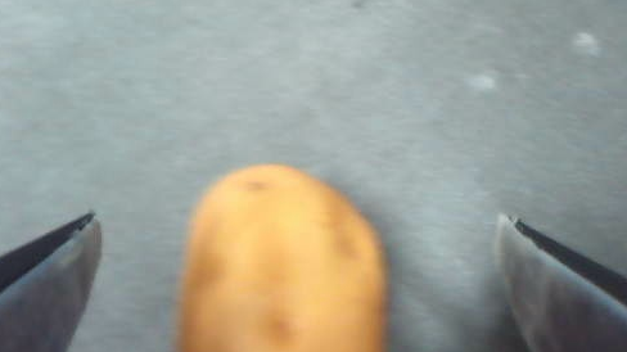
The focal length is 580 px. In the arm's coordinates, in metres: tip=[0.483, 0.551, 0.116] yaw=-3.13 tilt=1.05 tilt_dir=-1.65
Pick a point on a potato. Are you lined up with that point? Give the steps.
Potato: pixel (280, 293)
Going straight down, the gripper lands at: (290, 279)
Gap right in the picture: about -0.002 m
Gap up in the picture: about -0.003 m
Picture right, in the arm's axes = (cos(yaw), sin(yaw)) = (cos(-3.13), sin(-3.13)) = (-1.000, -0.012)
Picture up, in the arm's axes = (-sin(yaw), cos(yaw)) = (0.012, -1.000)
Move = gap right * picture right + gap up * picture up = -0.002 * (-1.000, -0.012) + (-0.003) * (0.012, -1.000) = (0.002, 0.003) m
Target = tip + move = (0.483, 0.551) + (0.002, 0.003) = (0.485, 0.554) m
Distance to move = sqrt(0.002^2 + 0.003^2) = 0.004 m
Lined up (within 0.02 m)? 0.004 < 0.02, so yes
